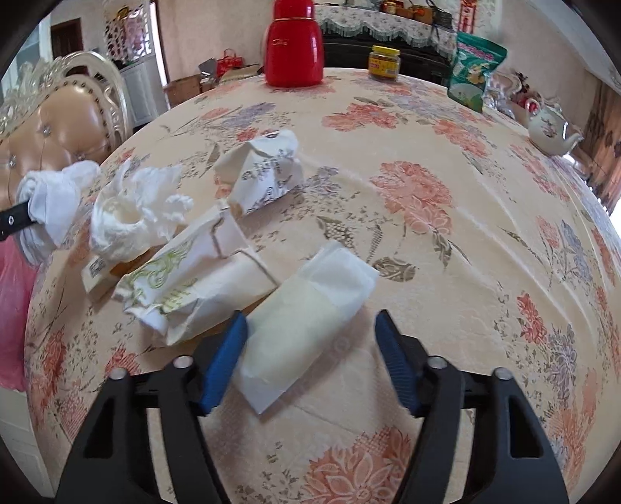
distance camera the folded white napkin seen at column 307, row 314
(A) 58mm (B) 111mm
B
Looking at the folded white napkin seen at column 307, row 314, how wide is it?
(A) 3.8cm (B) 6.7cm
A
